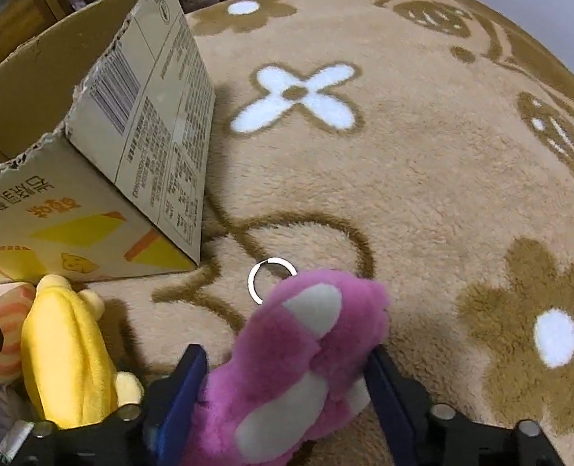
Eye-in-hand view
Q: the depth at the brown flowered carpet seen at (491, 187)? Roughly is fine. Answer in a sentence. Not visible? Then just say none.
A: The camera is 158mm from the brown flowered carpet seen at (491, 187).
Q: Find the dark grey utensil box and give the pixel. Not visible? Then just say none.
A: none
